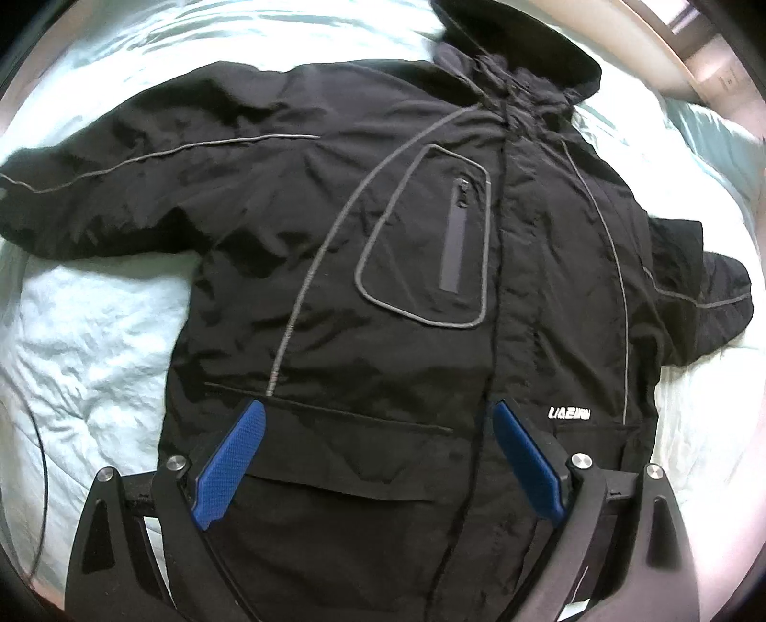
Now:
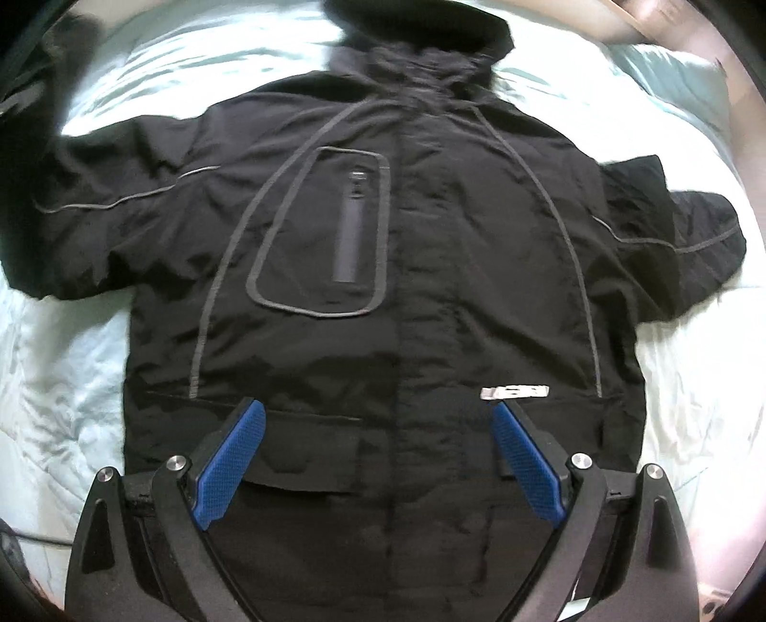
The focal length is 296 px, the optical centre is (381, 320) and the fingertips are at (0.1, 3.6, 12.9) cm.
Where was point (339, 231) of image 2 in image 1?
[446, 238]
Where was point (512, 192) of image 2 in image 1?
[585, 231]
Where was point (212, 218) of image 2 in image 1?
[312, 193]
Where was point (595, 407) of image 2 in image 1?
[619, 433]
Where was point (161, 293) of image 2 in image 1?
[240, 266]
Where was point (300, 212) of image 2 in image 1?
[408, 208]
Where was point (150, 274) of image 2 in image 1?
[229, 242]
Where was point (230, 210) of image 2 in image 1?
[332, 188]
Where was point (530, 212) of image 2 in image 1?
[597, 253]
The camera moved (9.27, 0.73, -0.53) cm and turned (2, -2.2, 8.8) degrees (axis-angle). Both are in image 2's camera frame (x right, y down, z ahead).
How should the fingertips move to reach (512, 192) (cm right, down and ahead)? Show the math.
Same point in image 1: (585, 231)
Lens distortion: too large to triangulate
Depth by eye ≈ 27.5 cm
Right of the camera ≈ 14.0 cm
Down from the camera ≈ -13.8 cm
Offset = (right, down, depth) - fingertips = (14.0, -13.8, 27.5) - (0.1, 3.6, 12.9) = (13.9, -17.4, 14.6) cm
Between the fingers? no
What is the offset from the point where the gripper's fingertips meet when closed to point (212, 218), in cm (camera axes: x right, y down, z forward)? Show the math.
Same point in image 1: (312, 193)
Lens distortion: too large to triangulate
Depth by eye ≈ 22.7 cm
Right of the camera ≈ -15.5 cm
Down from the camera ≈ -9.3 cm
Offset = (right, down, depth) - fingertips = (-15.5, -9.3, 22.7) - (0.1, 3.6, 12.9) = (-15.6, -12.9, 9.8) cm
Between the fingers? no
